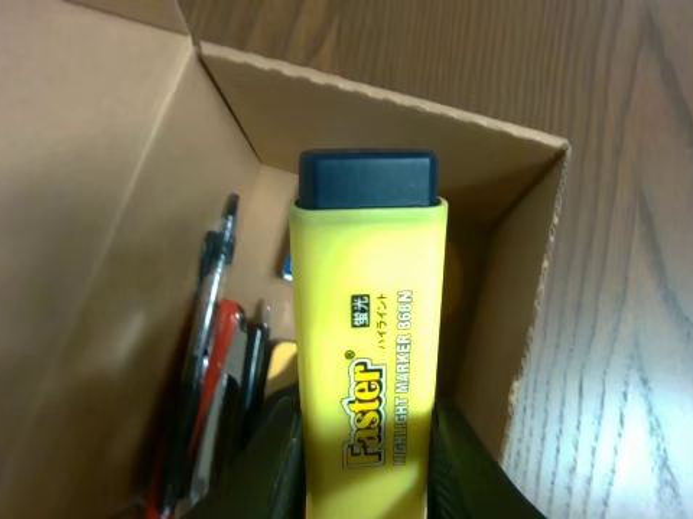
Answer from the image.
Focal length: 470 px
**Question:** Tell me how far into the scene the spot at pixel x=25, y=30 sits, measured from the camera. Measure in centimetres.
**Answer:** 16.3 cm

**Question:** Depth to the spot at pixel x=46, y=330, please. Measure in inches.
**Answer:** 5.7 in

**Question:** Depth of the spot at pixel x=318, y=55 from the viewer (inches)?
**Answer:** 10.8 in

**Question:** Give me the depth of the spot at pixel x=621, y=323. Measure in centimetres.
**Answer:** 23.2 cm

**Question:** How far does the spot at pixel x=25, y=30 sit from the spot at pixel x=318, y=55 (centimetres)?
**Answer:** 15.2 cm

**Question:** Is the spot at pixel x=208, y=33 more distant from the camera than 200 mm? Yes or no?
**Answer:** Yes

